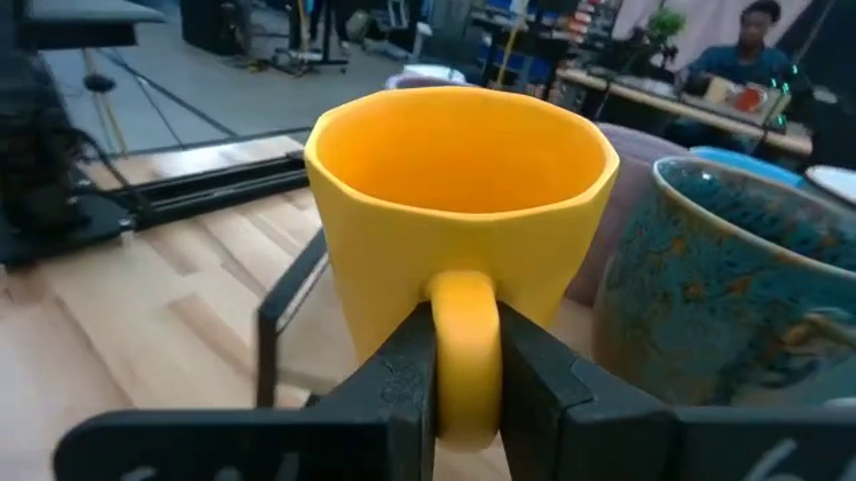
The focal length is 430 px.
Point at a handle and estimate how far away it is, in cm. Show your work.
Location: (462, 295)
Edge pixels: (461, 272), (473, 449)
Span in pixels = sqrt((473 - 461)^2 + (449 - 272)^2) = 177 px
True span: about 3.8 cm
Depth = focal length * true span / span in pixels = 430 * 3.8 / 177 = 9.2 cm
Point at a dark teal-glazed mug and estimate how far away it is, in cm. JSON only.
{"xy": [726, 302], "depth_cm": 15.9}
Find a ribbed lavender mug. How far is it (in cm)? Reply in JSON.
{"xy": [646, 147], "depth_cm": 28.6}
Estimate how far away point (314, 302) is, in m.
0.241
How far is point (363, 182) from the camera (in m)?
0.160
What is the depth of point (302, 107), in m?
3.661
